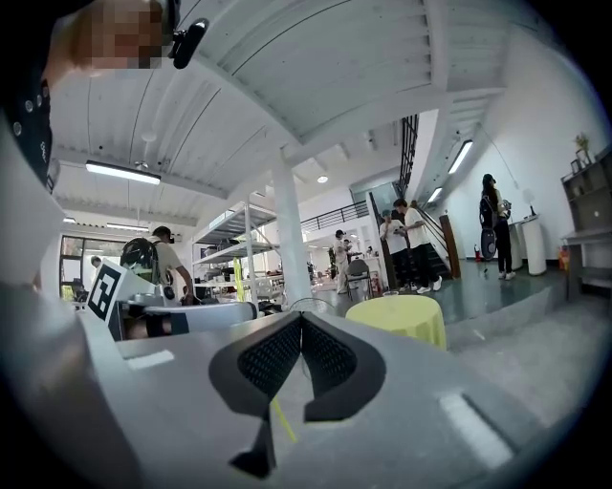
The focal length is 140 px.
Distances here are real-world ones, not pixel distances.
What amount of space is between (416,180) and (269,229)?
22.184 feet

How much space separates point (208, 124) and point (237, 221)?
1260 mm

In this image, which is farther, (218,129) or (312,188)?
(312,188)

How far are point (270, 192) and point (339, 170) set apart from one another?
401.2 cm

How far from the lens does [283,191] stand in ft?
5.823

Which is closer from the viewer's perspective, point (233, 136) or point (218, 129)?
point (218, 129)

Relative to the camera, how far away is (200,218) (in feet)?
11.045

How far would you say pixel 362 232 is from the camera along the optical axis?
6.498 meters

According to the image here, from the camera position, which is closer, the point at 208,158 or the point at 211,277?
the point at 208,158

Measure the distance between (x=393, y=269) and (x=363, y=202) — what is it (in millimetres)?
4974

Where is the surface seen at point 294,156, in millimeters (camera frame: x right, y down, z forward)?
(-143, -1169, 1822)

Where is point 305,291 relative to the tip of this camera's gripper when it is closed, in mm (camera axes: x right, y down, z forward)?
(19, 533, 1508)

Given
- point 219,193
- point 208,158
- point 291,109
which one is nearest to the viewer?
point 291,109

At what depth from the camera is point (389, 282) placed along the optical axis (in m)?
2.645

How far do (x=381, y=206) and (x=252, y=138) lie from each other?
7444mm

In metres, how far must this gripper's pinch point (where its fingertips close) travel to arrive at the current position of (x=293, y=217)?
1.694

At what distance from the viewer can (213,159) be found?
1782 millimetres

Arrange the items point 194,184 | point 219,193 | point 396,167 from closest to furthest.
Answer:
point 194,184 < point 219,193 < point 396,167

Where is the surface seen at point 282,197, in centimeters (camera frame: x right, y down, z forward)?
(-27.6, -55.4, 177.2)

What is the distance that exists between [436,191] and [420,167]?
149.9 centimetres

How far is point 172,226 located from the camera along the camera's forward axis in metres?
3.559

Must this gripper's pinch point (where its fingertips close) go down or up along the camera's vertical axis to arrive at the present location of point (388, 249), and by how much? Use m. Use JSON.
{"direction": "down", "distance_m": 0.130}

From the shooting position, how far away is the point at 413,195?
3633 mm

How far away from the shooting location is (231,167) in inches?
81.26

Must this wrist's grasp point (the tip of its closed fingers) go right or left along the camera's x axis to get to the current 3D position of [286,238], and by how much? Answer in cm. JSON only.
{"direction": "left", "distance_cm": 20.4}

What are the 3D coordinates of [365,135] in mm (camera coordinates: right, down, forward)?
(2576, -4460, 5024)

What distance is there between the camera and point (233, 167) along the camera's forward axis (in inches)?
81.92
